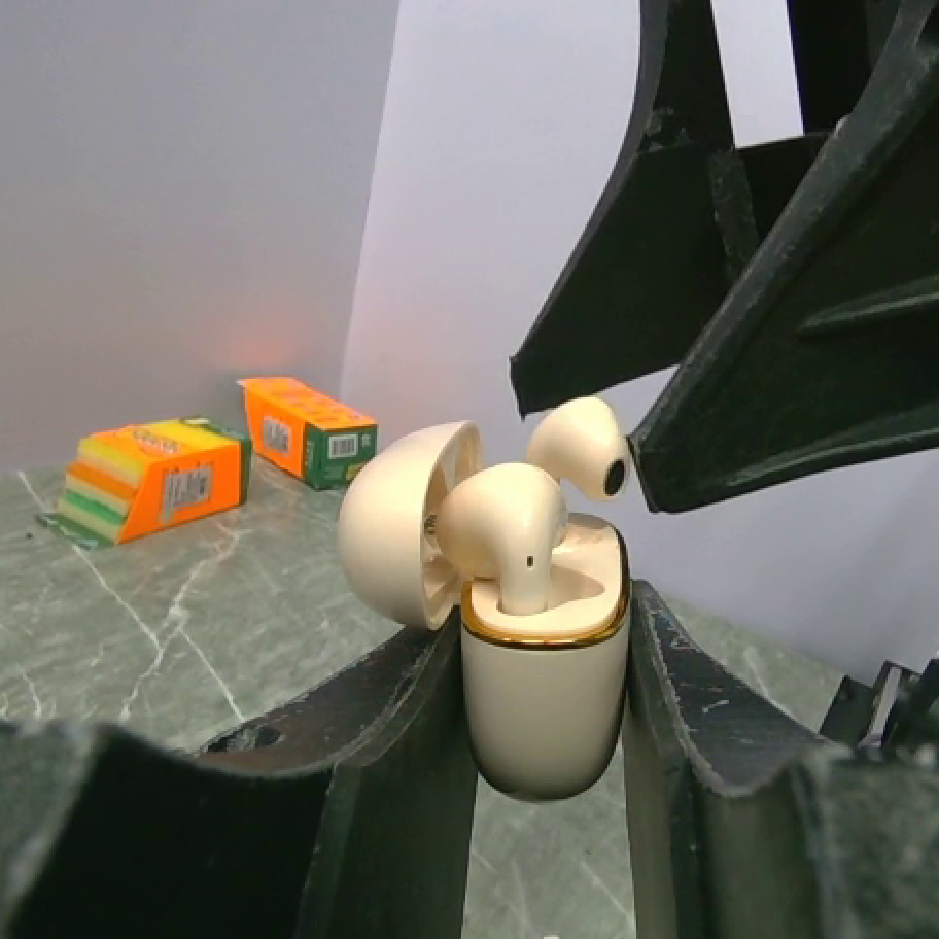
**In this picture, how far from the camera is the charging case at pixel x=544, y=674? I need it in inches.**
3.9 in

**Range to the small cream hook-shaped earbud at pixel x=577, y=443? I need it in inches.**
5.3 in

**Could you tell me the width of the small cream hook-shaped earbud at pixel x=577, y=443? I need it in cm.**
1.7 cm

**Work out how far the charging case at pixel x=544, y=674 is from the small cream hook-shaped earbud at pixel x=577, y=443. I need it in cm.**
4.8 cm

